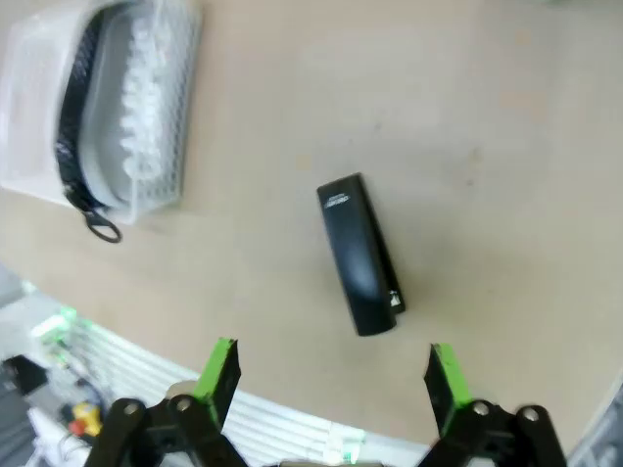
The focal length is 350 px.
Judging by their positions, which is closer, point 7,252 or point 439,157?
point 439,157

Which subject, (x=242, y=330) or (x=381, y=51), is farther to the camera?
(x=242, y=330)

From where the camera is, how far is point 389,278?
11.05 inches

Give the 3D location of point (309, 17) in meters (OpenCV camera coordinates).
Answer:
(-0.002, -0.182, 0.259)

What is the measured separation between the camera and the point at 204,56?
295mm

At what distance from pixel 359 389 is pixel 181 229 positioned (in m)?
0.235

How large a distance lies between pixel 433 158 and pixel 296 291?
163mm

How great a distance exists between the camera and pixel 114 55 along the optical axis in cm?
23.6

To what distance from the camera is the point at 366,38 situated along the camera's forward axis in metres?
0.250

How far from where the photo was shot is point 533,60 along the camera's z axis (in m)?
0.212

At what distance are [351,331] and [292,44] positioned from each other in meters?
0.254

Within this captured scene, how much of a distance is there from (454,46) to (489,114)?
0.193ft

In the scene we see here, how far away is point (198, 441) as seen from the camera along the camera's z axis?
0.077 m

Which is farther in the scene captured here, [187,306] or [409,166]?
[187,306]

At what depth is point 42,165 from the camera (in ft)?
1.314

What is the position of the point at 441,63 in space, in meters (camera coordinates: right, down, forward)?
(0.099, -0.131, 0.237)

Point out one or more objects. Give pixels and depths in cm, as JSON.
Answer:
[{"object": "black oblong stapler", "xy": [359, 255], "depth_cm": 23.8}]

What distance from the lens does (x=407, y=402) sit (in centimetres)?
30.5
